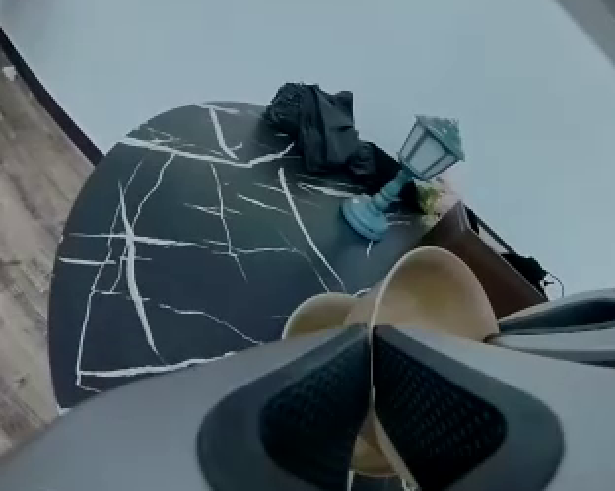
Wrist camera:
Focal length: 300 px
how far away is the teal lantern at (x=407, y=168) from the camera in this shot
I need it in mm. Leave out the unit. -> 342
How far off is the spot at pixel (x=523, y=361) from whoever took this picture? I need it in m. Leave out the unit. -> 0.072
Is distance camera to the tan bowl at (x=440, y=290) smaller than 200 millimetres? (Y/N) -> Y.
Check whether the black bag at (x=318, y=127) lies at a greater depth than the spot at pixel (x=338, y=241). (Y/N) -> Y.
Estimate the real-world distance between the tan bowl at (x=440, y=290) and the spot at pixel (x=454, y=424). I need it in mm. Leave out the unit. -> 104
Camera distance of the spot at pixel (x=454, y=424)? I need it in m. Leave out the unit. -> 0.074
